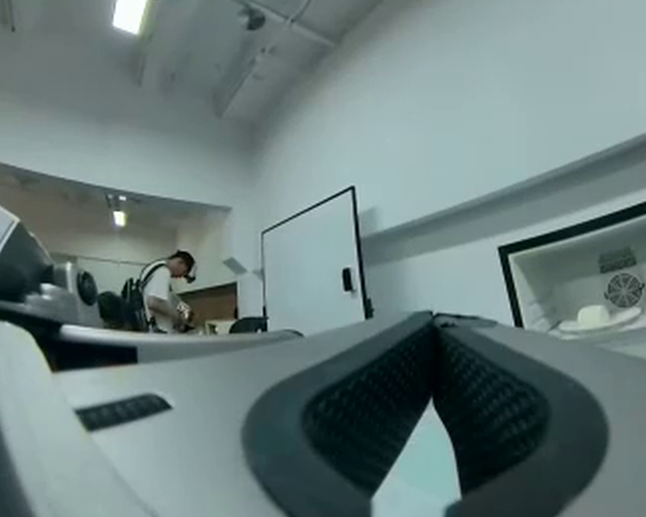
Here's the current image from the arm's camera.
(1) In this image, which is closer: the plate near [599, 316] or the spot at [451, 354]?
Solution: Going with the spot at [451, 354].
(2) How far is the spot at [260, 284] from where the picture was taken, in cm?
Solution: Looks like 305.1cm.
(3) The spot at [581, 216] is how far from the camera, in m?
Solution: It's 0.820m away.
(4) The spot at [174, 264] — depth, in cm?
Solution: About 264.8cm.
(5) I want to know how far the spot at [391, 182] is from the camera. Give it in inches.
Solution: Depth: 59.3in.
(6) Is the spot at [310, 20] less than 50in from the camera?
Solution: no
